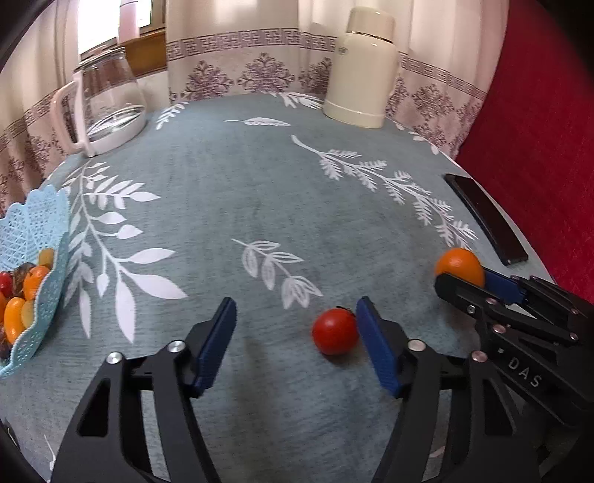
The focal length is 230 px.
Operator: Would you say pixel (355, 227) is behind pixel (439, 305), depth-wise, from the camera's view? True or false?
Robot: true
Operator: What depth does the camera see pixel (277, 291) at? Answer in a sentence.
Robot: Pixel (277, 291) has a depth from the camera of 14.7 cm.
Operator: is the camera less than 16 cm away from pixel (382, 375)
True or false?
Robot: true
Operator: Tell me the distance between pixel (355, 227) and pixel (325, 103). Answer in a sentence.
Robot: The vector from pixel (355, 227) to pixel (325, 103) has a length of 32.9 cm.
Operator: Of the two, pixel (435, 336) and pixel (325, 103), which is closest to the camera? Answer in a sentence.
Robot: Of pixel (325, 103) and pixel (435, 336), the one nearer the lens is pixel (435, 336).
